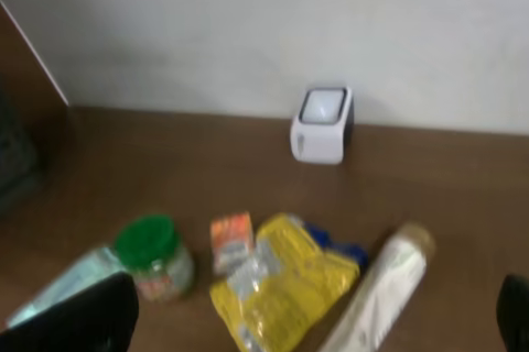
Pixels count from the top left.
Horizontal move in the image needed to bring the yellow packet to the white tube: right.
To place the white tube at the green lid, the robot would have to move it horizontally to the left in the image.
